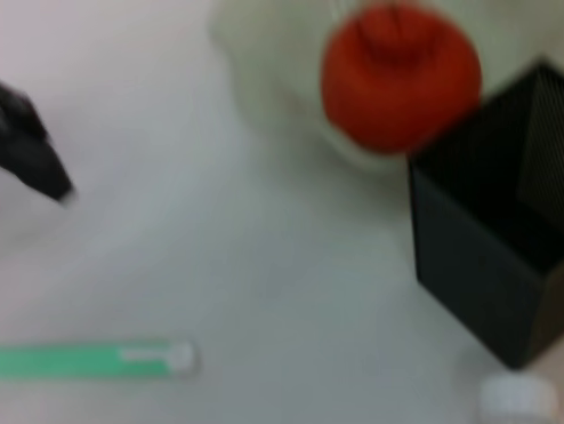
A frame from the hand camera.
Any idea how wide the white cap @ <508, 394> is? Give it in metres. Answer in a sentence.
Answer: To fit around the white cap @ <508, 394>, the fingers should spread 0.017 m.
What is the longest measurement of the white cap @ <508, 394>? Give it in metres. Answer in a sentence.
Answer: The physical length of the white cap @ <508, 394> comes to roughly 0.031 m.
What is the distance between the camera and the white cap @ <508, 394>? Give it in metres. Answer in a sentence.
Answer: The picture puts the white cap @ <508, 394> at a depth of 0.292 m.
